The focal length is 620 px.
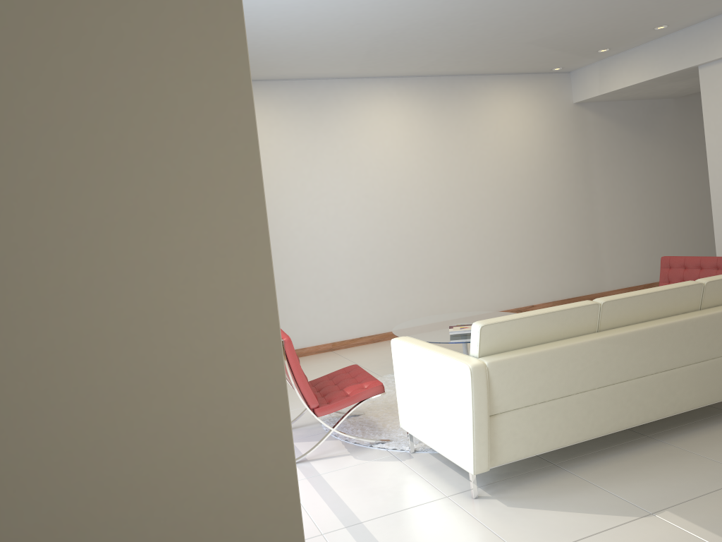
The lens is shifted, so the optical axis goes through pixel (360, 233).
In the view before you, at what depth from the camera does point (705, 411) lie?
411 cm

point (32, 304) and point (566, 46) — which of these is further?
point (566, 46)

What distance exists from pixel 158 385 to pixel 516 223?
7.59 metres

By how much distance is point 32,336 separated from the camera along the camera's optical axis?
1.03 meters

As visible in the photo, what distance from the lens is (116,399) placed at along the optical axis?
1.08m

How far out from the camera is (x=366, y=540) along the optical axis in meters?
2.96

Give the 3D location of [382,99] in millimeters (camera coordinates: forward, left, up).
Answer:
(7615, -262, 1636)

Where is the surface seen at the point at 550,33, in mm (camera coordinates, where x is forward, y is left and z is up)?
(6467, -1962, 2076)

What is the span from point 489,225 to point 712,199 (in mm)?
2544

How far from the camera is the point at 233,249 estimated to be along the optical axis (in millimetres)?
1153

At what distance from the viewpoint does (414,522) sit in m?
3.08

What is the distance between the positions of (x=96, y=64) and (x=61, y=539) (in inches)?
31.6

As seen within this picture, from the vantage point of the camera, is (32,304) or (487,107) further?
(487,107)

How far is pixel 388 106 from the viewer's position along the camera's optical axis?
7.64 metres

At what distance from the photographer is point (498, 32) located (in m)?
6.19

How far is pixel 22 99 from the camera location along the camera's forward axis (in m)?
1.03

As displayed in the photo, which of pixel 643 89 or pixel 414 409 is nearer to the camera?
pixel 414 409

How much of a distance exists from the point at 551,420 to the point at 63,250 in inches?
115

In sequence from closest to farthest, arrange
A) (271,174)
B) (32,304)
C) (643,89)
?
(32,304), (271,174), (643,89)

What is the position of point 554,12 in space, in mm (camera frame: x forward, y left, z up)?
(5735, -1778, 2036)

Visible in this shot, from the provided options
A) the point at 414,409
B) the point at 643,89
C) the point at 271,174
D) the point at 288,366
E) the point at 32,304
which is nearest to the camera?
the point at 32,304

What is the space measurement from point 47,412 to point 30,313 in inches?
6.6

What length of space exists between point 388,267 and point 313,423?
311 centimetres
